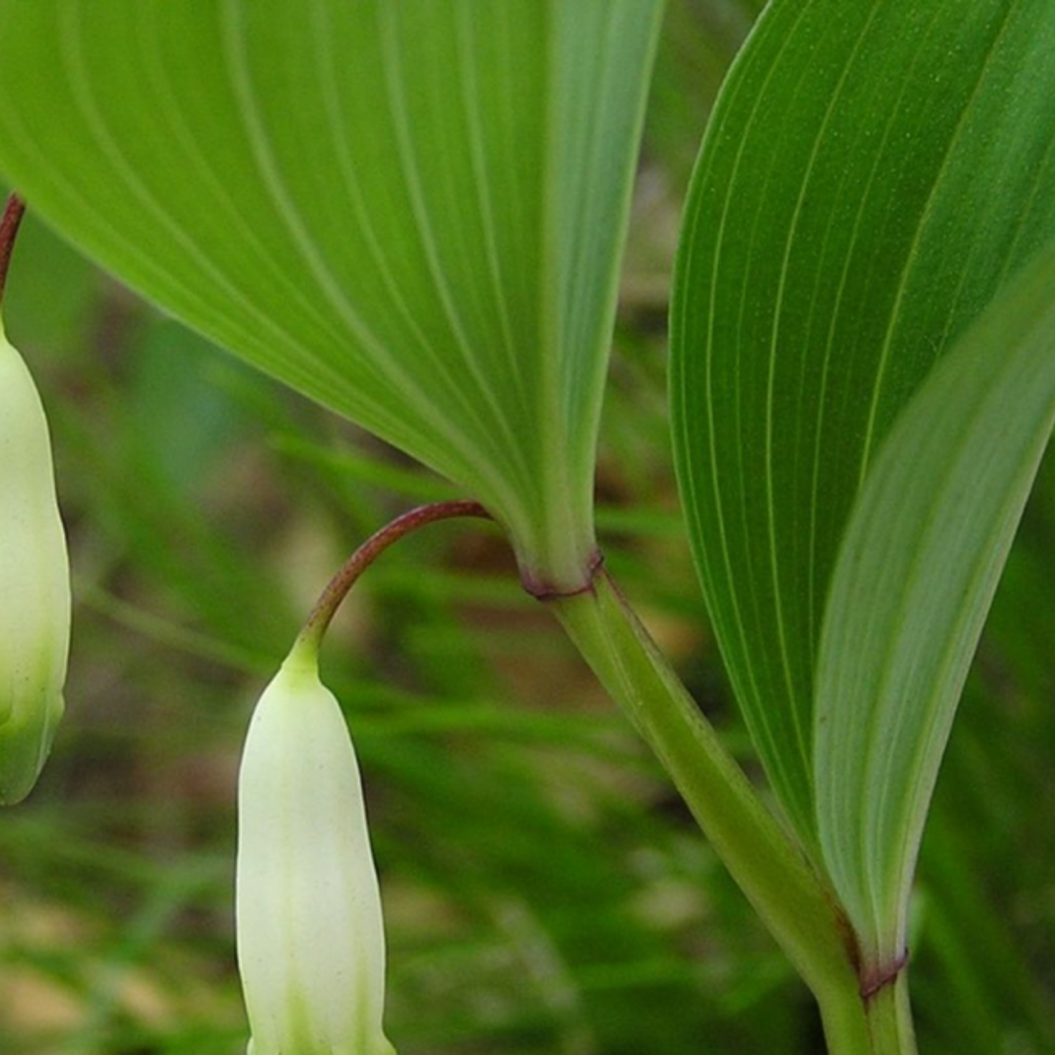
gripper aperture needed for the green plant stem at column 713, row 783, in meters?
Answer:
0.002 m or so.
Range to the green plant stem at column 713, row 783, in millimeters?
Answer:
119 mm or so.
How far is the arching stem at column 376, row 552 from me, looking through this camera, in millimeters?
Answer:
Depth: 117 mm.
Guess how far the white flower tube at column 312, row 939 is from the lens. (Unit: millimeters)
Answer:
Depth: 120 mm.
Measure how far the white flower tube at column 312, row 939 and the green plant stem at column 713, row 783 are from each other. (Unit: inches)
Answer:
I get 0.7 in.
